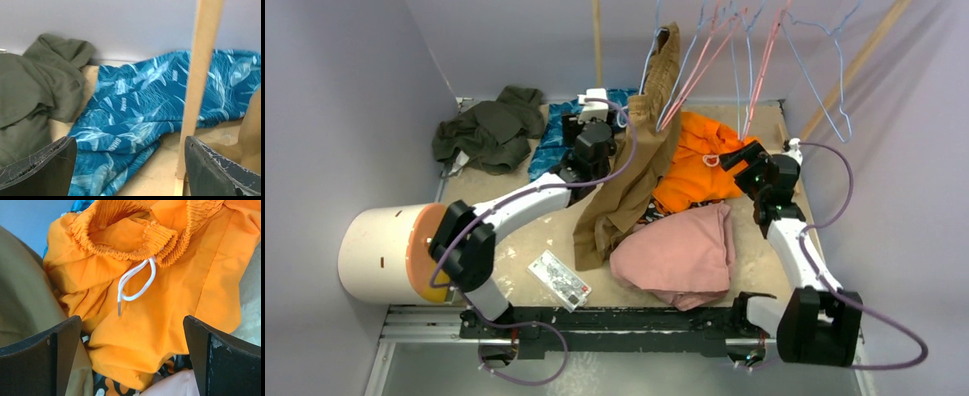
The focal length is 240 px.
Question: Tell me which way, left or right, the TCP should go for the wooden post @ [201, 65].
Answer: right

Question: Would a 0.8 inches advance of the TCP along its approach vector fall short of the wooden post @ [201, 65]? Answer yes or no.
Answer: yes

